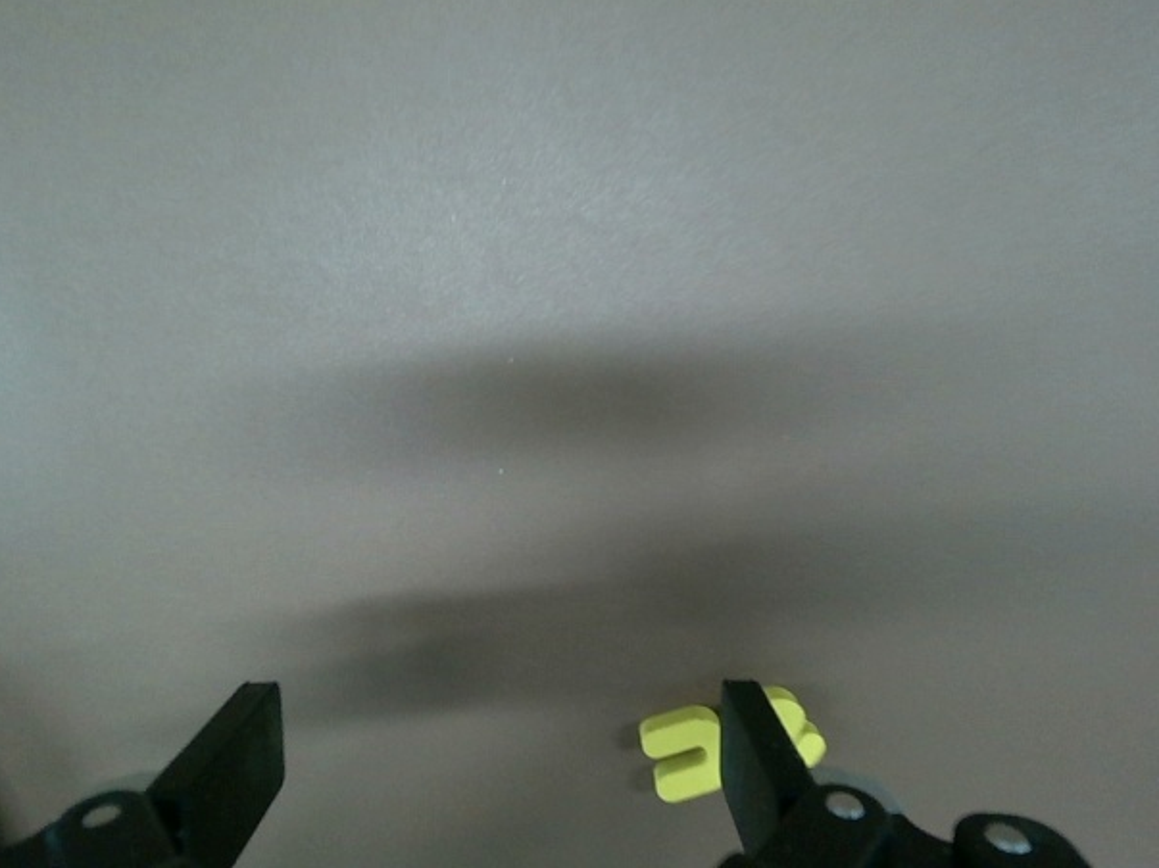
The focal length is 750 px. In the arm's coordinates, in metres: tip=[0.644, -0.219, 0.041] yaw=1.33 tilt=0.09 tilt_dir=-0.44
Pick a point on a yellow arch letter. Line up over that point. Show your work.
Yellow arch letter: pixel (683, 751)
Spot straight below the gripper: (516, 605)
Error right in the picture: about 0.048 m
Error up in the picture: about -0.046 m
Picture right, in the arm's axes = (cos(yaw), sin(yaw)) = (cos(1.33), sin(1.33)) = (0.238, 0.971)
Picture up, in the arm's axes = (-sin(yaw), cos(yaw)) = (-0.971, 0.238)
Move = error right * picture right + error up * picture up = 0.048 * (0.238, 0.971) + (-0.046) * (-0.971, 0.238) = (0.056, 0.036) m
Goal = tip + move = (0.644, -0.219) + (0.056, 0.036) = (0.700, -0.183) m
Distance to move = sqrt(0.056^2 + 0.036^2) = 0.067 m
Lined up already (within 0.02 m)? 0.067 >= 0.02, so no
